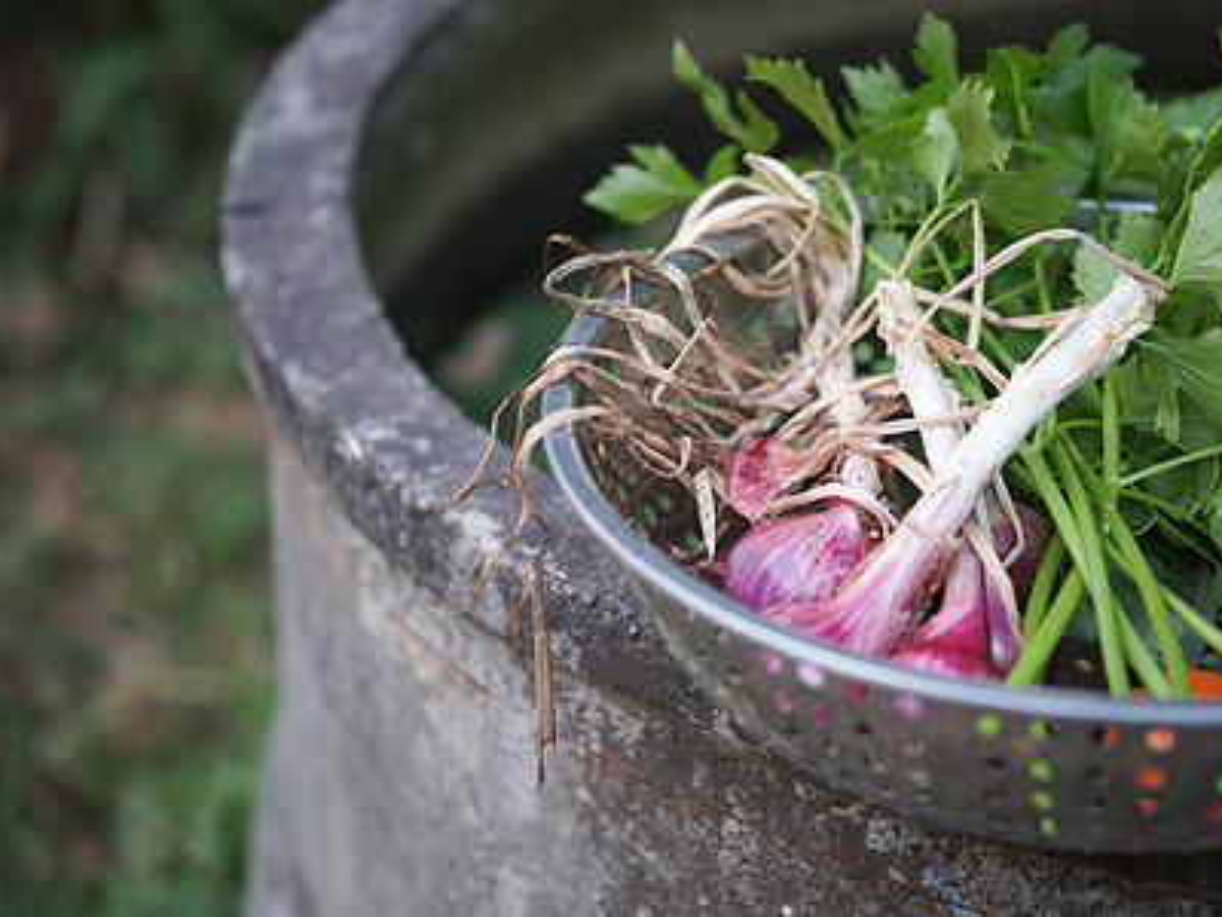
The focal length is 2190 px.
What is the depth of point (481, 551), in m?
0.62
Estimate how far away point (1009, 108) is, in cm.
62.8
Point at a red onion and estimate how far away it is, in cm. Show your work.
Pixel: (795, 557)
Edge pixels: (725, 585), (866, 527)
Apparent size = sqrt((866 - 725)^2 + (585 - 527)^2) = 152 px
Real size: about 3.7 cm
Depth = focal length * real size / apparent size = 2190 * 3.7 / 152 = 53.3 cm
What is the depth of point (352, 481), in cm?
66.2
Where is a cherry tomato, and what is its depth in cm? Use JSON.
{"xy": [1211, 686], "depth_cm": 52.4}
